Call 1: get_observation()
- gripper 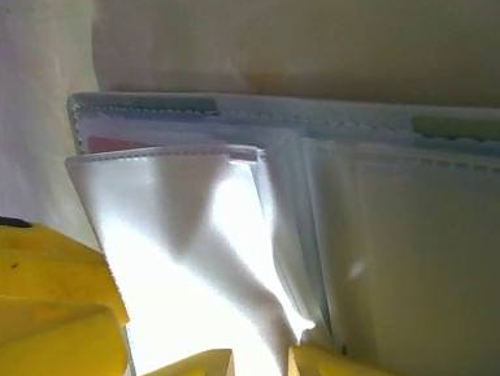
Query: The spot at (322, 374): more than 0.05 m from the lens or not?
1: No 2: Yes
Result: 2: Yes
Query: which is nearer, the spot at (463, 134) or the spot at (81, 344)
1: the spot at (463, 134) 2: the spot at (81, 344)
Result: 1: the spot at (463, 134)
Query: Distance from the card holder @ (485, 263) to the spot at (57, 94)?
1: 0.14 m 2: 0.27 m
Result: 1: 0.14 m
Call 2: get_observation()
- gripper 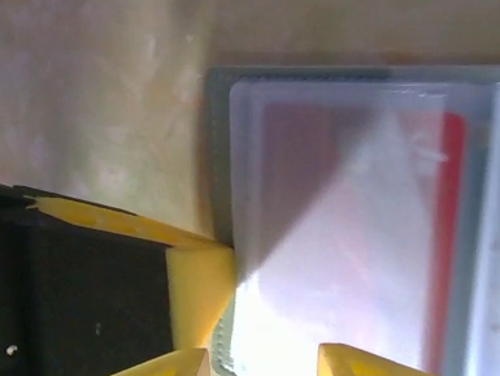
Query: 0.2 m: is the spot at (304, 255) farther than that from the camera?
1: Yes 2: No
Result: 2: No
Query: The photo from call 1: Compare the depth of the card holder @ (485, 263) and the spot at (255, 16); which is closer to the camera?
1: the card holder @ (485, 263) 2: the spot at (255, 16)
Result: 1: the card holder @ (485, 263)
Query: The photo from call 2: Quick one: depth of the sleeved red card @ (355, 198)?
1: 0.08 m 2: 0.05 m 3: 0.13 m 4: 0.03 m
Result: 3: 0.13 m
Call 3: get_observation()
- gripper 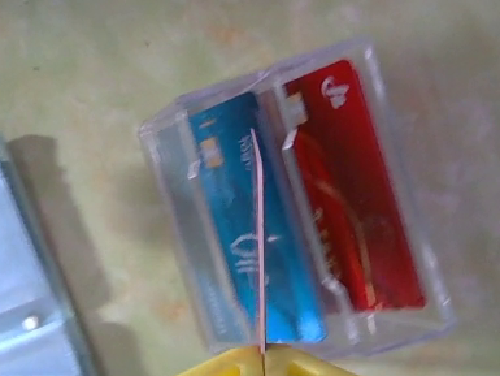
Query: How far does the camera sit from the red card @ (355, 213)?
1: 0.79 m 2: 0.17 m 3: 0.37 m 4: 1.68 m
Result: 2: 0.17 m
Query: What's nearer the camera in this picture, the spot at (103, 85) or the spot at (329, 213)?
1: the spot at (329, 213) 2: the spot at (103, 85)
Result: 1: the spot at (329, 213)
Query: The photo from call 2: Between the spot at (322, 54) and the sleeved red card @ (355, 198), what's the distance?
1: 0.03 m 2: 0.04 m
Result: 2: 0.04 m
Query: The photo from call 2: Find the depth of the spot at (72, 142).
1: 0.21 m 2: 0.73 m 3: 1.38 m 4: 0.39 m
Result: 1: 0.21 m
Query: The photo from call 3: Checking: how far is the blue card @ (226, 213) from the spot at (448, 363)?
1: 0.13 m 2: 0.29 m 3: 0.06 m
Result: 1: 0.13 m
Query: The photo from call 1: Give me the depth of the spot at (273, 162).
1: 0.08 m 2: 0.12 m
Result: 1: 0.08 m
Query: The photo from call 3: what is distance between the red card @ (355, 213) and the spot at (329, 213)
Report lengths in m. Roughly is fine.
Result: 0.01 m.
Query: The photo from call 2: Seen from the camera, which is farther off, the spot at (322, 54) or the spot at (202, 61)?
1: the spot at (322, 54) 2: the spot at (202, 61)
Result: 2: the spot at (202, 61)
